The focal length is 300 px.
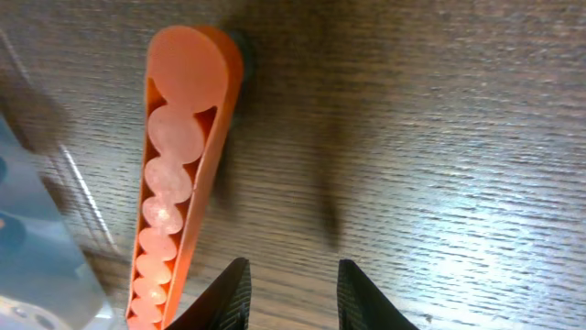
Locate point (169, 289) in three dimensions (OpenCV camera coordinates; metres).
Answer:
(-0.042, 0.044, 0.103)

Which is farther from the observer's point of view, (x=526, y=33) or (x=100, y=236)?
(x=100, y=236)

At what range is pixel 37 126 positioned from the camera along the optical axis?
0.361 ft

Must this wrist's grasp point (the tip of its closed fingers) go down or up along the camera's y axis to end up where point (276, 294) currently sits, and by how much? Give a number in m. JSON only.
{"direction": "down", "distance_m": 0.019}

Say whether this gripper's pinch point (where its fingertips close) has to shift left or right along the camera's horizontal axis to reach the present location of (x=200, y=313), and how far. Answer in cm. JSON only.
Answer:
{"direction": "left", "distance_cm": 1.8}

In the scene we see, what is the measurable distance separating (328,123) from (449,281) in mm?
68

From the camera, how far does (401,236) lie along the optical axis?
0.313 ft

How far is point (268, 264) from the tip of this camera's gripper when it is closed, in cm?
2.2

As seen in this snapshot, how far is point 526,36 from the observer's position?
0.213ft

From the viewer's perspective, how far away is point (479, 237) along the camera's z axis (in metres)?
0.089

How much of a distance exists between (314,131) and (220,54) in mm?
36

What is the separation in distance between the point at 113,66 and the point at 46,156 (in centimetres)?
5.5

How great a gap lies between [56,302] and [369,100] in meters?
0.161

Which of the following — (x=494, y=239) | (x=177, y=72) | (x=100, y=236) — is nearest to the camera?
(x=177, y=72)

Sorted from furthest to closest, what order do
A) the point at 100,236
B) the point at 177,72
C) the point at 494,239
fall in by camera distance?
1. the point at 100,236
2. the point at 494,239
3. the point at 177,72

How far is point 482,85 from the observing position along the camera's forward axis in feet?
0.234

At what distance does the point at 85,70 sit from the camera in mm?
94

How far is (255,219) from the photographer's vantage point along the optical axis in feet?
0.348

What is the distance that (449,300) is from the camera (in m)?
0.103

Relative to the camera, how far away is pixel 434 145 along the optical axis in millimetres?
80

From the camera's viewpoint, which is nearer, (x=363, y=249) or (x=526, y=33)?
(x=526, y=33)

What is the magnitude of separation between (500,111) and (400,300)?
0.073m

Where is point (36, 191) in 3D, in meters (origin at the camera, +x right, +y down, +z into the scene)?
(-0.109, 0.012, 0.126)

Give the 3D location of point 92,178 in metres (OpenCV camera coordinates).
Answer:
(-0.078, 0.006, 0.116)

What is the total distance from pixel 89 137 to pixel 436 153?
11.6 centimetres

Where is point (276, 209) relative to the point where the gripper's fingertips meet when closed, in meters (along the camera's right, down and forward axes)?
(-0.005, -0.019, 0.007)
